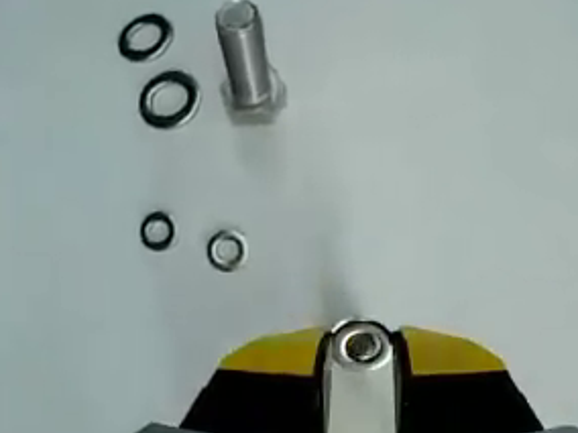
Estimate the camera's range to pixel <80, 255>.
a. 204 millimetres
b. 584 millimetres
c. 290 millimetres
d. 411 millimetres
a. 204 millimetres
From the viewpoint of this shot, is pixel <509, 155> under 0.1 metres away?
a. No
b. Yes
a. No
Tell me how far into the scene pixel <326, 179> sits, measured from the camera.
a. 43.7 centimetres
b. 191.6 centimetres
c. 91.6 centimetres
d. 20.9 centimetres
d. 20.9 centimetres
